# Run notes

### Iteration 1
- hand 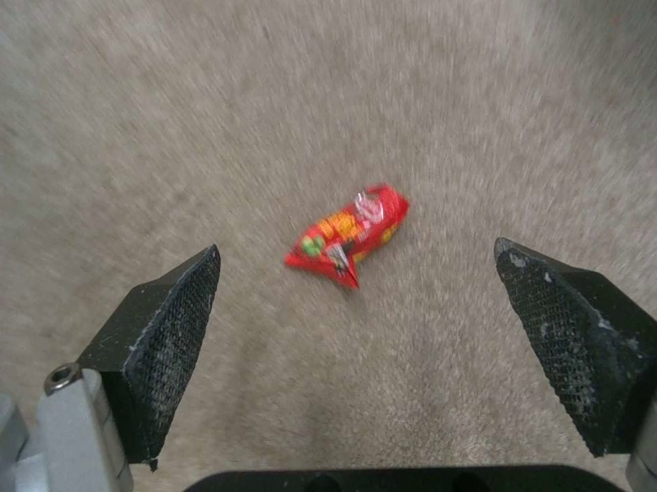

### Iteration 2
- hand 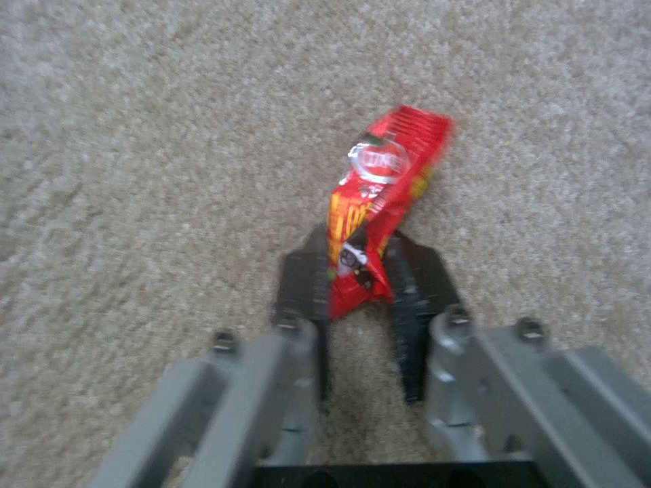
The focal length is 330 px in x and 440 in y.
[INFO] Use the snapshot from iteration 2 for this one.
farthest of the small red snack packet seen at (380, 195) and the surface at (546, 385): The small red snack packet seen at (380, 195).
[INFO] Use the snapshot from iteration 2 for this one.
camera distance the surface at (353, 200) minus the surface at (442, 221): -2.1 cm.
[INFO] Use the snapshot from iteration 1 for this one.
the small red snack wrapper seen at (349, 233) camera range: 21.1 cm.
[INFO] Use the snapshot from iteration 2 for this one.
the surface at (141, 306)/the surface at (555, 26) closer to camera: The surface at (141, 306).
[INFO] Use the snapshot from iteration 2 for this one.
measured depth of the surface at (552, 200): 13.7 cm.
